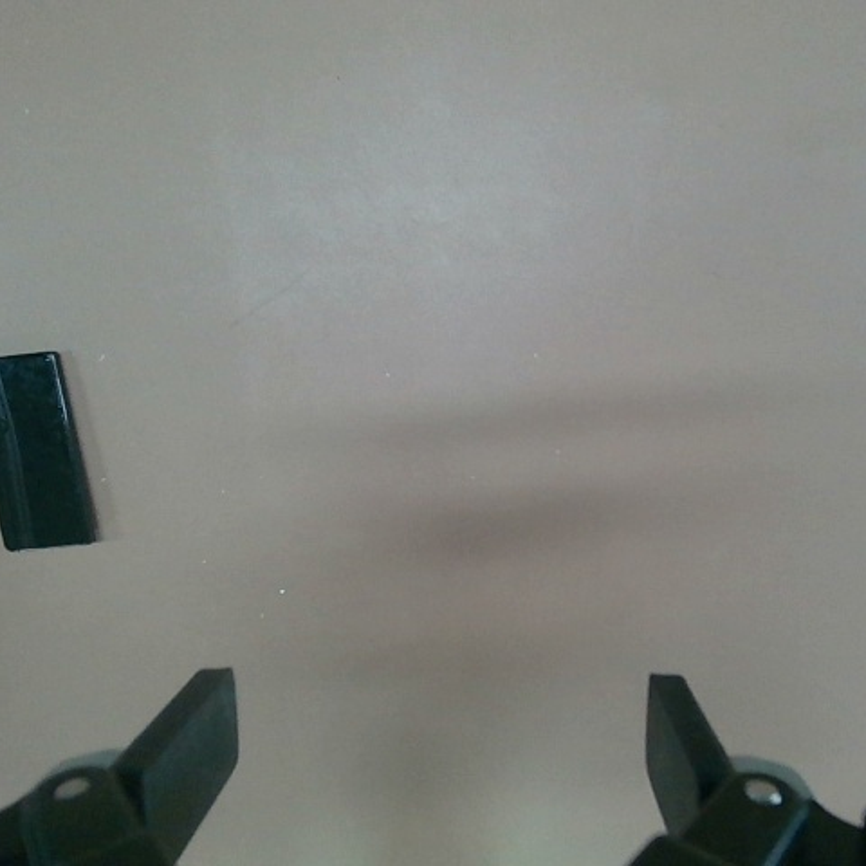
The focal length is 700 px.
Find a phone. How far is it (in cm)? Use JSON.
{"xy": [29, 451], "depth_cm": 56.1}
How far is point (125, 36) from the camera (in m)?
0.506
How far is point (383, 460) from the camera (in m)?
0.570
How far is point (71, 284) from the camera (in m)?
0.538
